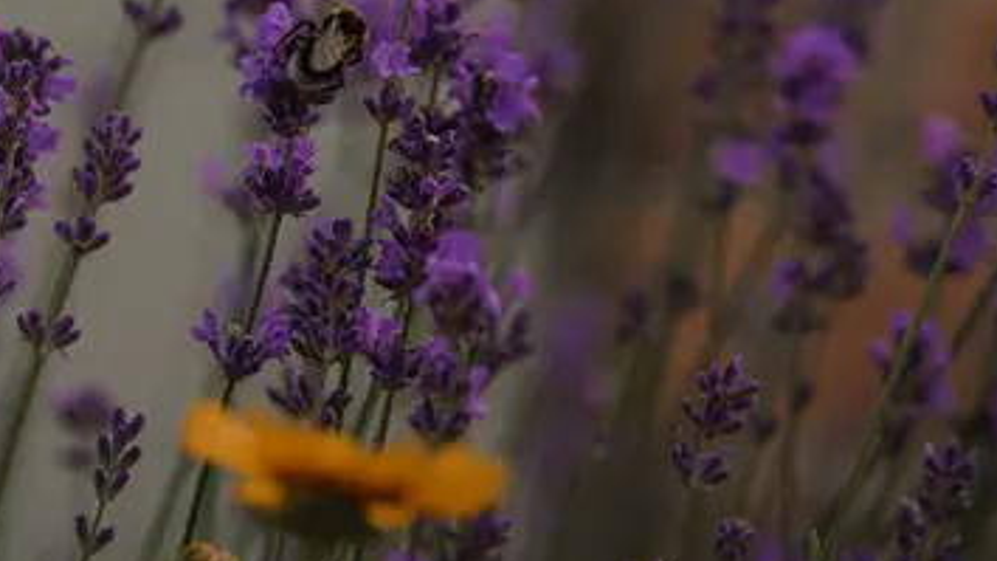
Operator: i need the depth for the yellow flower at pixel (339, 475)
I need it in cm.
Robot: 60.5 cm
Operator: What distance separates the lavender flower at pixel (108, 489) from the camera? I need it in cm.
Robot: 70.1 cm
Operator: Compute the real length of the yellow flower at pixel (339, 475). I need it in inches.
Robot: 2.1 in
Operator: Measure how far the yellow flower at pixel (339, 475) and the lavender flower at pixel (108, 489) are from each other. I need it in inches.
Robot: 4.2 in
